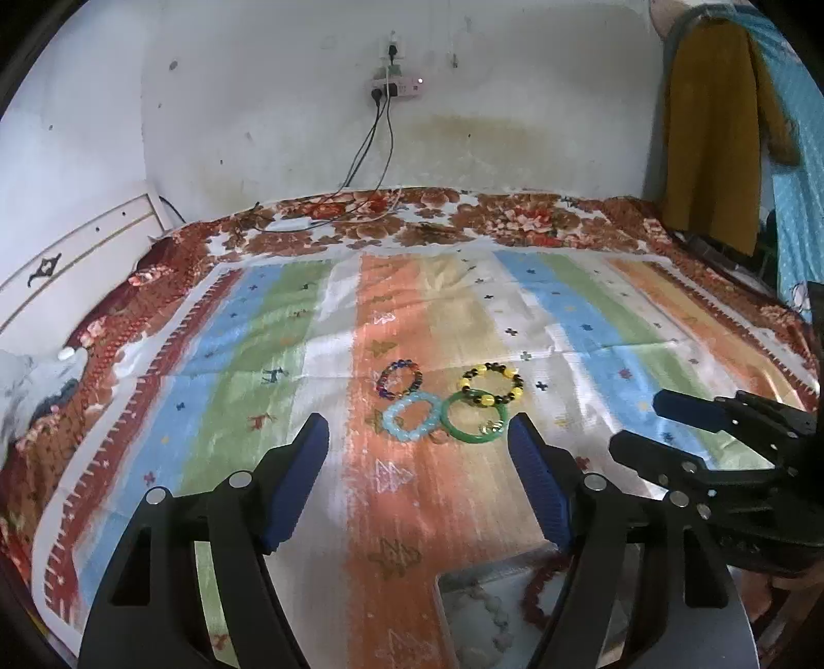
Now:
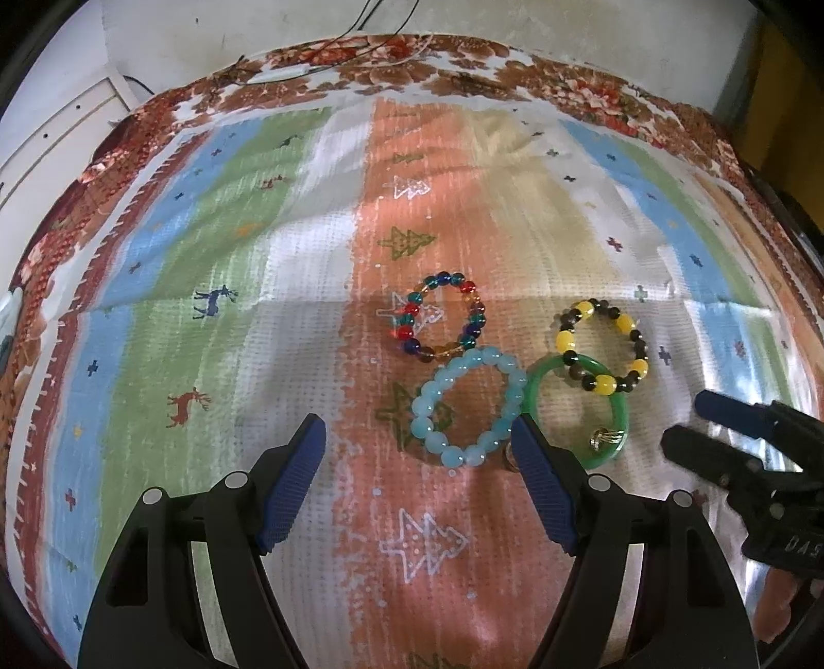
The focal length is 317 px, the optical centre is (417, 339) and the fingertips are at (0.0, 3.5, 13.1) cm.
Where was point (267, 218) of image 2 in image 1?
[300, 335]
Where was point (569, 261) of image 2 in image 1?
[474, 346]
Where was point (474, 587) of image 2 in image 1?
[417, 499]
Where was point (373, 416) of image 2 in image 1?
[363, 420]
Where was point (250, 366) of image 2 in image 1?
[299, 403]
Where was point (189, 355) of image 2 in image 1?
[260, 398]
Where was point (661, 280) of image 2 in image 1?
[544, 345]
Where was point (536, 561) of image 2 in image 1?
[452, 485]
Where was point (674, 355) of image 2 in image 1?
[551, 385]
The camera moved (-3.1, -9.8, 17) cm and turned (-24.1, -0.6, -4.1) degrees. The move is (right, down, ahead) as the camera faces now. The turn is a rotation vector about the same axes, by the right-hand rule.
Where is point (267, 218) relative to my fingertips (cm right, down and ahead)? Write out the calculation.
Match in image 1: (300, 335)
Lens distortion: too large to triangulate
Estimated depth ≈ 24.3 cm
Right of the camera ≈ -13.3 cm
Down from the camera ≈ -10.7 cm
Offset = (right, down, depth) - fingertips = (-13.3, -10.7, 24.3) - (0.0, 3.5, 13.1) = (-13.3, -14.2, 11.2) cm
Would closing now pinch that exact spot? no
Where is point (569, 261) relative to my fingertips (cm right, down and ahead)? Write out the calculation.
Match in image 1: (474, 346)
Lens distortion: too large to triangulate
Estimated depth ≈ 22.6 cm
Right of the camera ≈ 12.0 cm
Down from the camera ≈ -6.3 cm
Offset = (right, down, depth) - fingertips = (12.0, -6.3, 22.6) - (0.0, 3.5, 13.1) = (12.0, -9.8, 9.5) cm
Would closing now pinch that exact spot? no
